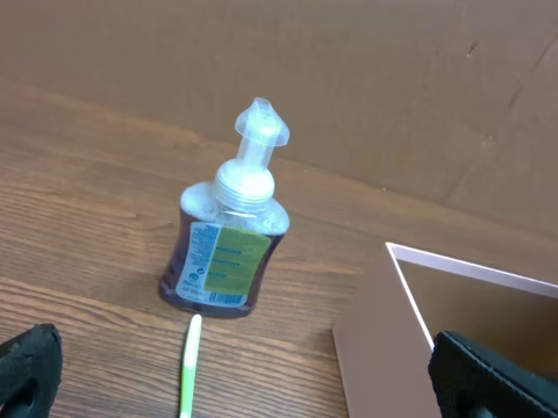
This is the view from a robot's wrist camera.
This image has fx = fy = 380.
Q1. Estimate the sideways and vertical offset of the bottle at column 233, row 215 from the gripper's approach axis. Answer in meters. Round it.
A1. left by 0.01 meters, down by 0.04 meters

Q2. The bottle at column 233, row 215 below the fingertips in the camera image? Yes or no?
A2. no

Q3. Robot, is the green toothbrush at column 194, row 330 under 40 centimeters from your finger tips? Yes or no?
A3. yes

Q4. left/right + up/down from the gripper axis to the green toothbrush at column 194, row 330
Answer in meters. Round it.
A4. left by 0.04 meters, down by 0.13 meters

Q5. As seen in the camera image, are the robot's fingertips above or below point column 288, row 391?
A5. above

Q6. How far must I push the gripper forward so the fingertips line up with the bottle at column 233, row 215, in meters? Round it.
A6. 0.16 meters

